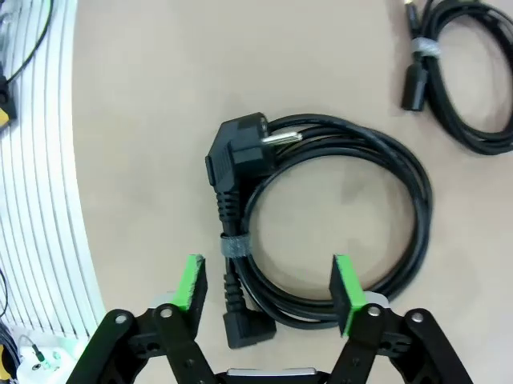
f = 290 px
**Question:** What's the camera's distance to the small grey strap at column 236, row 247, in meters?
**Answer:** 0.175 meters.

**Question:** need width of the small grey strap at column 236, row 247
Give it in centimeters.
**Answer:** 1.8 centimeters.

